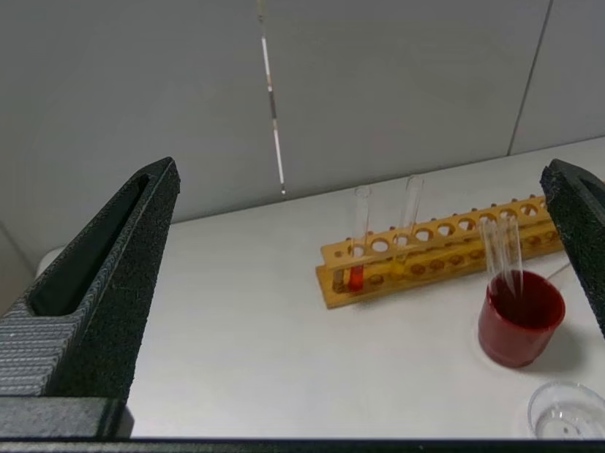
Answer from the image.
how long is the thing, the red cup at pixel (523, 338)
10.9 cm.
